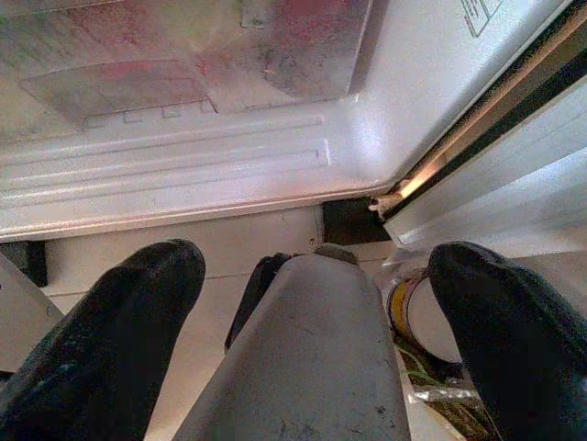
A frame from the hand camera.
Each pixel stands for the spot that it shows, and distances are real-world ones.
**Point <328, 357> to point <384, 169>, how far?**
0.346 metres.

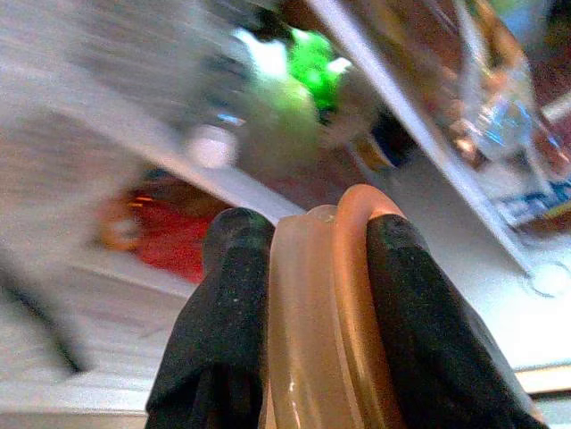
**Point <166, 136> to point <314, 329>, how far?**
0.210 metres.

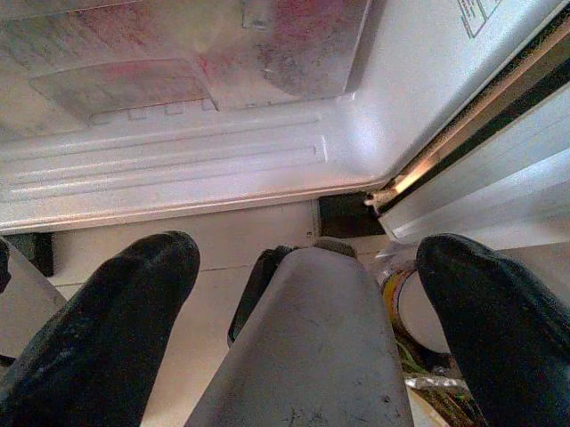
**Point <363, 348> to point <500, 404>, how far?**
0.044 metres.

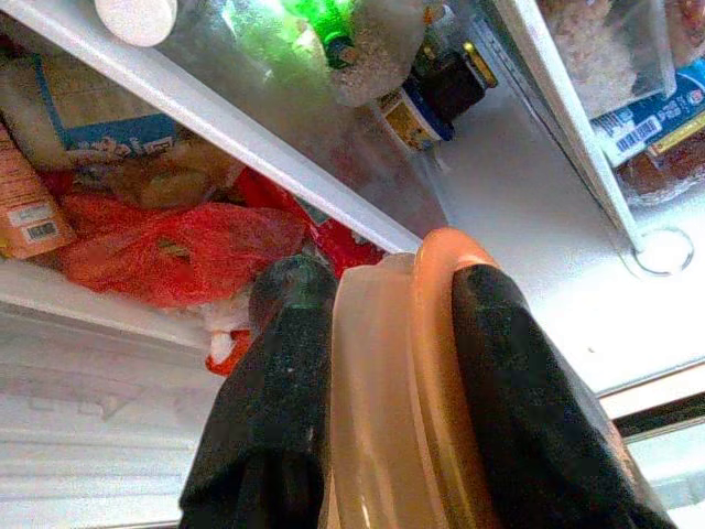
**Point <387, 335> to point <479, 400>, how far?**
0.020 metres.

